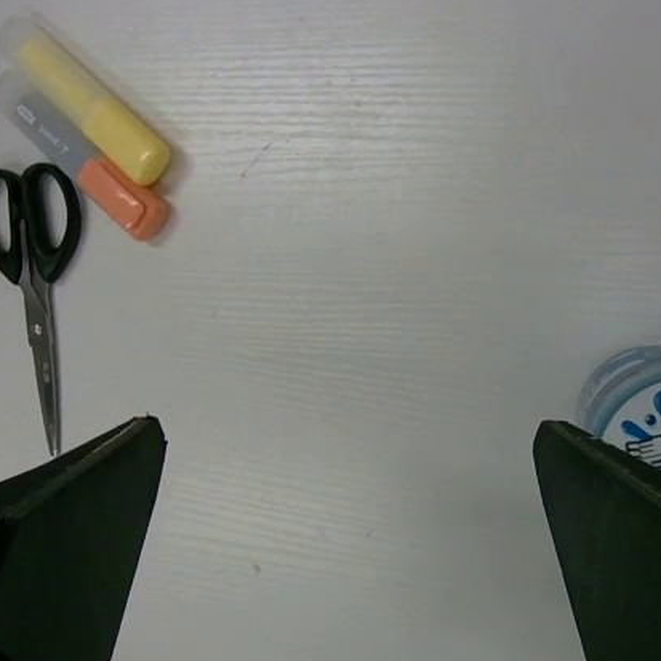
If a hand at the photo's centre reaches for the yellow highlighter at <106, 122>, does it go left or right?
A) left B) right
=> A
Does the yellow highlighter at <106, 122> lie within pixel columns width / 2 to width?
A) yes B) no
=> B
